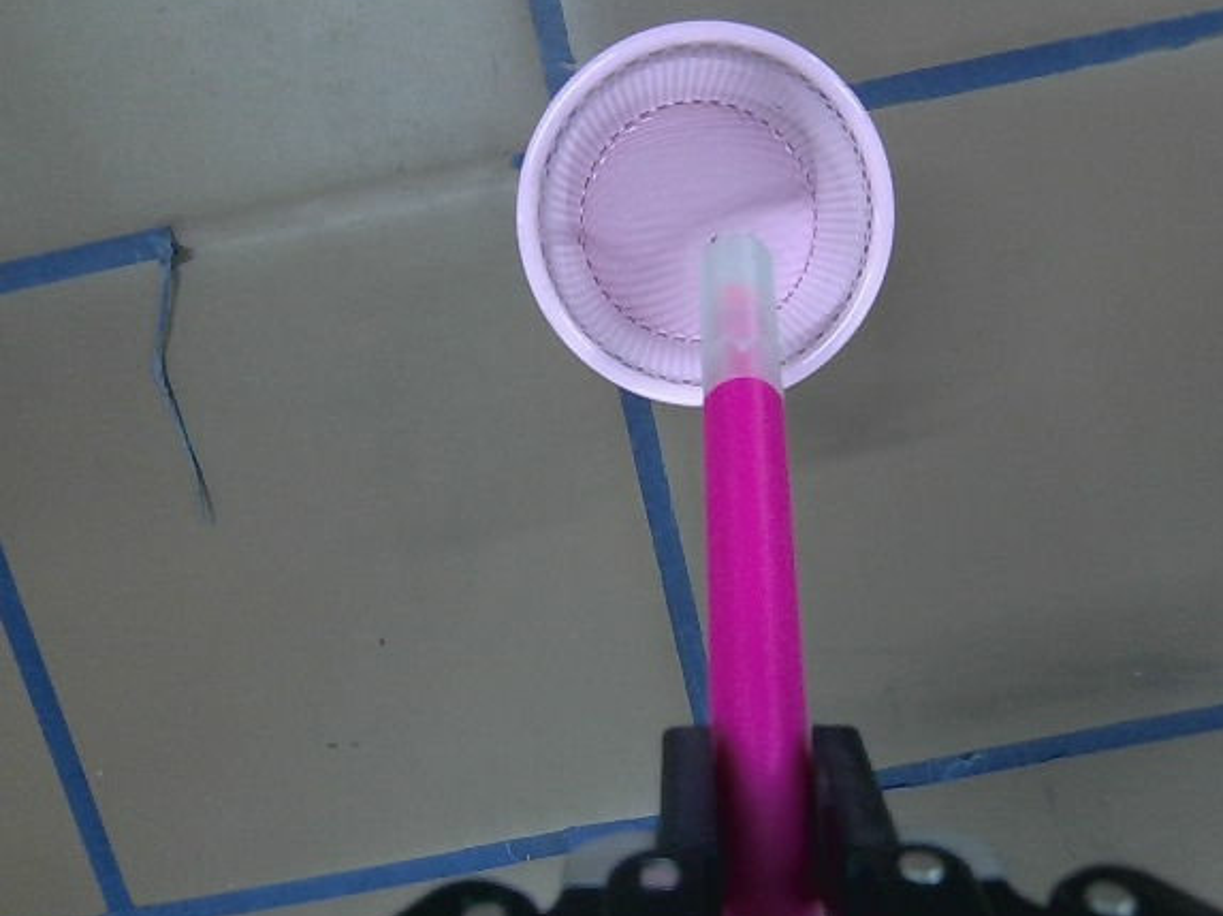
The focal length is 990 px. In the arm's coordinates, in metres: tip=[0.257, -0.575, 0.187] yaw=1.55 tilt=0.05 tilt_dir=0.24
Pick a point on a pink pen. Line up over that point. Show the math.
Pink pen: pixel (760, 731)
Where the gripper would land: (760, 791)
Offset right in the image: about 0.000 m
Offset up in the image: about 0.013 m
Image right, in the arm's axes = (cos(yaw), sin(yaw)) = (cos(1.55), sin(1.55)) = (0.021, 1.000)
Image up, in the arm's axes = (-sin(yaw), cos(yaw)) = (-1.000, 0.021)
Move = offset right * image right + offset up * image up = 0.000 * (0.021, 1.000) + 0.013 * (-1.000, 0.021) = (-0.013, 0.000) m
Target = tip + move = (0.257, -0.575) + (-0.013, 0.000) = (0.244, -0.575) m
Length of the move = sqrt((-0.013)^2 + 0.000^2) = 0.013 m
Lined up before moving (within 0.02 m)? 0.013 < 0.02, so yes
